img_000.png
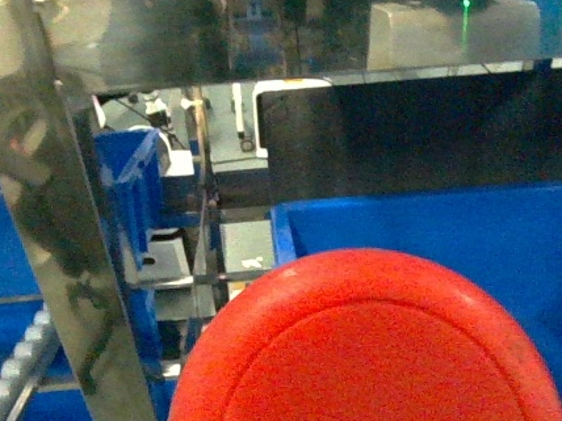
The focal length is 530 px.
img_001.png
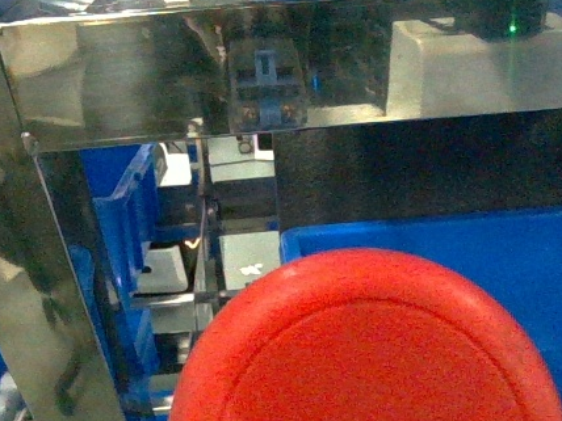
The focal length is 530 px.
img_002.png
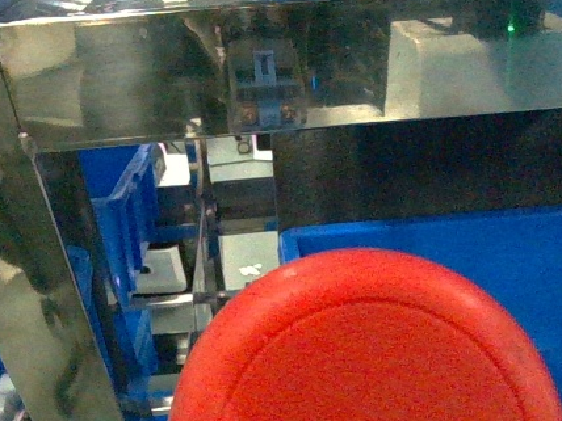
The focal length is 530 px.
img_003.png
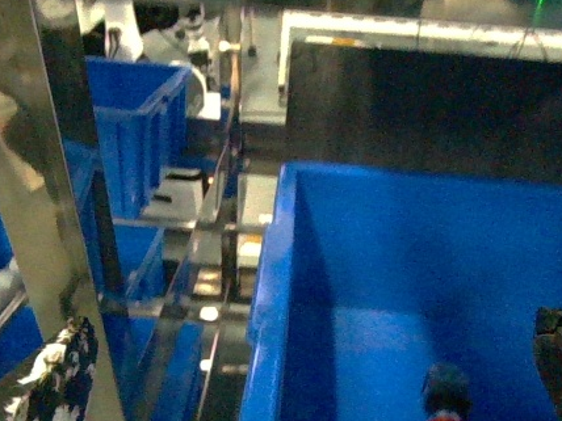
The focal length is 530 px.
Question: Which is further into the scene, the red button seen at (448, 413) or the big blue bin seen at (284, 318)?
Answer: red button

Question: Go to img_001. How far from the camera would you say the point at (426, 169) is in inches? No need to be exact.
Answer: 19

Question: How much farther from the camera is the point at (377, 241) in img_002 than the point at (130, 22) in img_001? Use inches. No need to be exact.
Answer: 14

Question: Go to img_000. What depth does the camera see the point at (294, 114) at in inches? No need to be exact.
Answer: 20

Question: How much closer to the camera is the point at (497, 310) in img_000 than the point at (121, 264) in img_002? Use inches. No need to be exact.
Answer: 26

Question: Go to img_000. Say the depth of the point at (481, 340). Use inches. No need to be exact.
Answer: 3

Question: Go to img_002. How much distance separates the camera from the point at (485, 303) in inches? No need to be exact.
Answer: 3

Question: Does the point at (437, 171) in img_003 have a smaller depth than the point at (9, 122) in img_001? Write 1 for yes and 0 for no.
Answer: 0

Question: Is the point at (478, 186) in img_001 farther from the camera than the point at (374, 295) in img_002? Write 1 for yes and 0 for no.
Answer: 1

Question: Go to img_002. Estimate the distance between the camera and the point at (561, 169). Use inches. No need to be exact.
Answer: 19

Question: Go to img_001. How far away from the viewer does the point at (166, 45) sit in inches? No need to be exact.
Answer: 5

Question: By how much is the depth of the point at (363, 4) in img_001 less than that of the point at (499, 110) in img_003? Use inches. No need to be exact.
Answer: 14

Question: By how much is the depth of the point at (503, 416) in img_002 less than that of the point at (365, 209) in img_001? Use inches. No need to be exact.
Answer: 17

